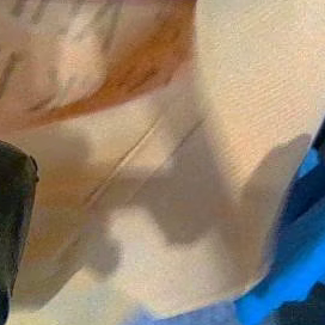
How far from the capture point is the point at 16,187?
0.089m

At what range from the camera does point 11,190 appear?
0.087 m

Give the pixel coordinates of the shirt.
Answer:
(12, 61)

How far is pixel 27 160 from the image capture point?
0.323ft

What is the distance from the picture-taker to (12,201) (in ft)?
0.287
